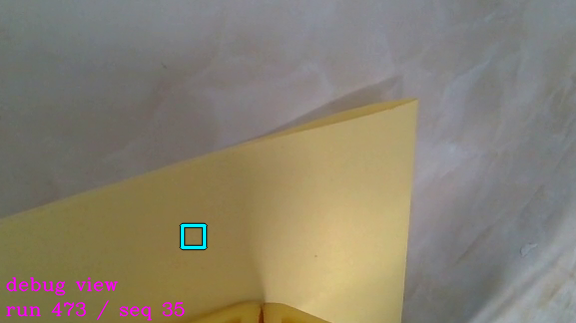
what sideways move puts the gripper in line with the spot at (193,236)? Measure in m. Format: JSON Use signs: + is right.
{"right_m": -0.013}
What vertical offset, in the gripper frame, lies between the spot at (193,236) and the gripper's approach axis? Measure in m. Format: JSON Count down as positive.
{"down_m": -0.028}
